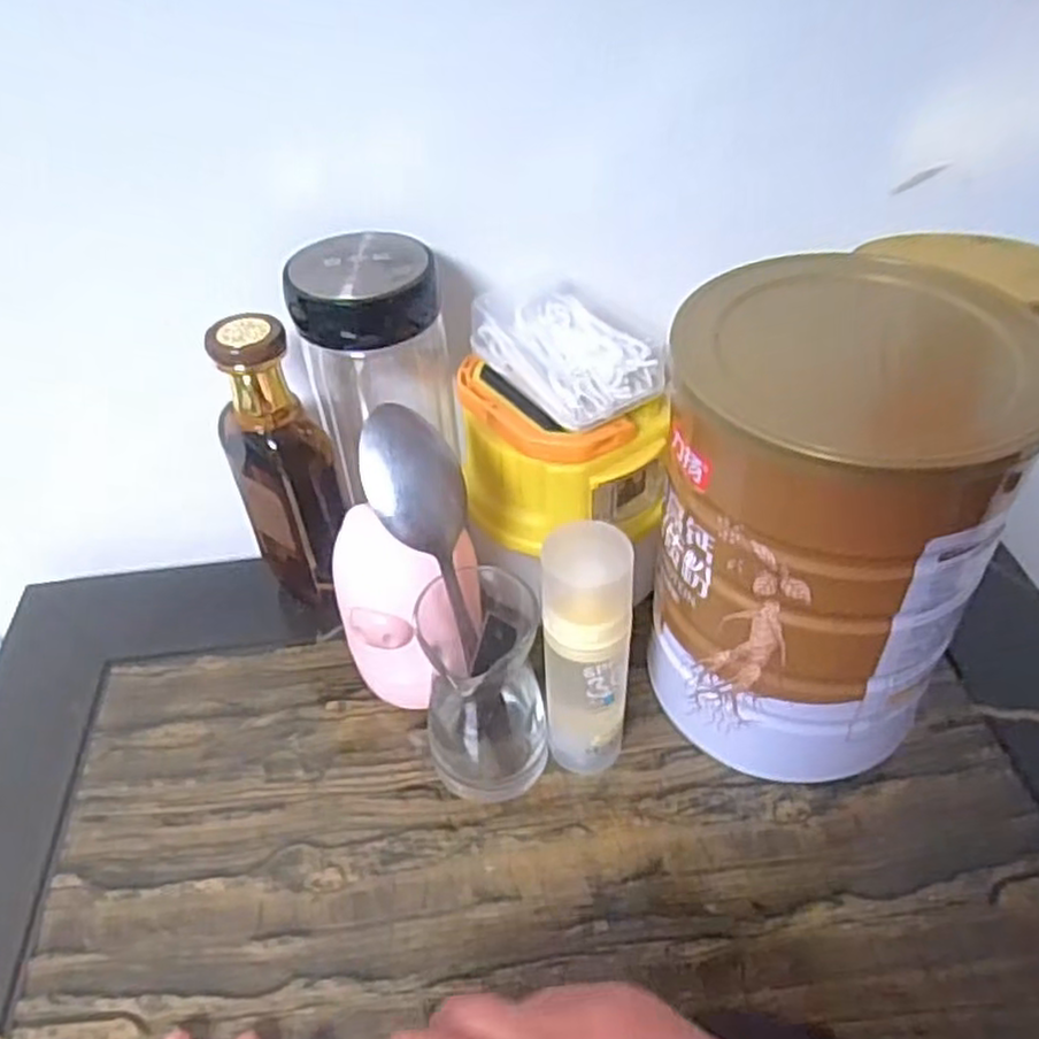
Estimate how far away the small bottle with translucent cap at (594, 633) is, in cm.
34.3
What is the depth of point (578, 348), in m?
0.358
